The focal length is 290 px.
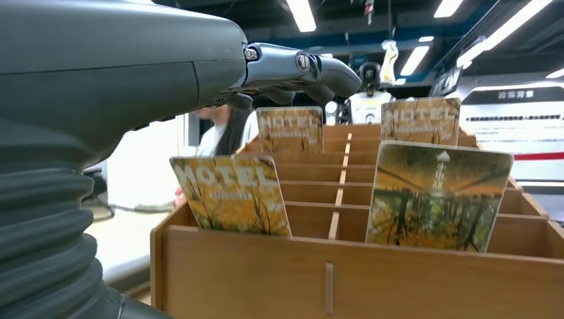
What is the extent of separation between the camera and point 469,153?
119 mm

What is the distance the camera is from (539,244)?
0.138 m

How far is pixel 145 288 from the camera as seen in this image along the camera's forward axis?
225 millimetres
